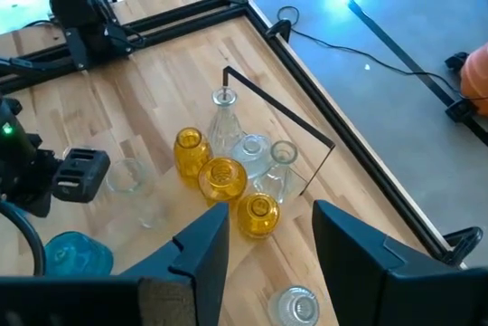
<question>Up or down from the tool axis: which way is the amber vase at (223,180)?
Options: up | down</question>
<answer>down</answer>
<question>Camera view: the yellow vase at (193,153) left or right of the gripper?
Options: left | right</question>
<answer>left</answer>
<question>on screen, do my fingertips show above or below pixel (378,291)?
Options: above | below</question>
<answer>above</answer>
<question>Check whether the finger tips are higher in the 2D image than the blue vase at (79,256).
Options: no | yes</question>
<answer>yes</answer>
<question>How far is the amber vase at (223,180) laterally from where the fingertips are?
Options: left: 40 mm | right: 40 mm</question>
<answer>left: 40 mm</answer>
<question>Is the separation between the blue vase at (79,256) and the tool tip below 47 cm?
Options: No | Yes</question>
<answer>Yes</answer>
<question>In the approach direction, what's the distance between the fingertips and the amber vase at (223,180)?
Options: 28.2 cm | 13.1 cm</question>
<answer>28.2 cm</answer>
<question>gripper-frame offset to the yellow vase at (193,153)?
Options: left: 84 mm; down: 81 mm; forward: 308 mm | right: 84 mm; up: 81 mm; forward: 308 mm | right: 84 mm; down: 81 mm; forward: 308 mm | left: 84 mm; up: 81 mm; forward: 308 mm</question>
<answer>left: 84 mm; down: 81 mm; forward: 308 mm</answer>
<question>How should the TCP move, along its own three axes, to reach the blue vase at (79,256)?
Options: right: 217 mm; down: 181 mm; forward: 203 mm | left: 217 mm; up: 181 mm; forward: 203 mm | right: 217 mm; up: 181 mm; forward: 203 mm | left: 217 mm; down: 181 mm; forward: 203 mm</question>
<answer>left: 217 mm; down: 181 mm; forward: 203 mm</answer>
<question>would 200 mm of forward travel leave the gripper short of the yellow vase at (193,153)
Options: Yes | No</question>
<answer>Yes</answer>
